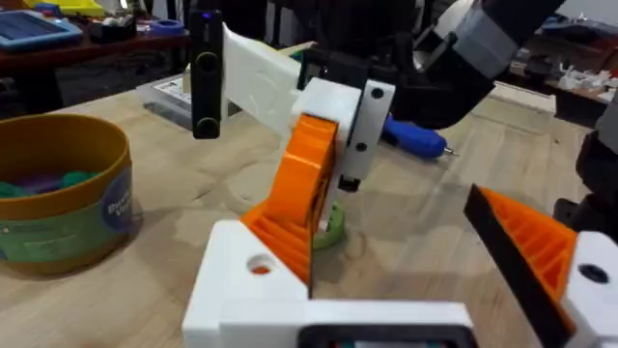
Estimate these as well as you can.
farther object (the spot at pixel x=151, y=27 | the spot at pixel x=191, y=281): the spot at pixel x=151, y=27
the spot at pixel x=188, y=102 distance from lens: 21.6 inches
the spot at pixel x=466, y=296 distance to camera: 14.0 inches
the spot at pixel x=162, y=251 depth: 13.8 inches
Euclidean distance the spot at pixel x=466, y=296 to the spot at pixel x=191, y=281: 10.7 inches
